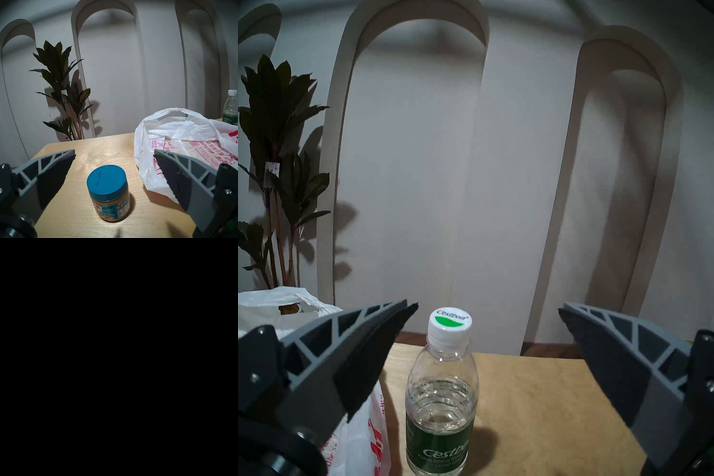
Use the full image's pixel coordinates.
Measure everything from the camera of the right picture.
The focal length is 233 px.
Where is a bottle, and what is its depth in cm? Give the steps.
Pixel: (442, 399)
Edges: (405, 391), (479, 391)
Span in the image = 479 - 405 = 74 px
Physical span ≈ 5.7 cm
Distance = focal length × physical span / span in the image = 233 × 5.7 / 74 = 17.9 cm
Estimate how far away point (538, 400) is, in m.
0.317
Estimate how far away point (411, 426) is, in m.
0.171
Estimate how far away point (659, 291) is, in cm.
146.2
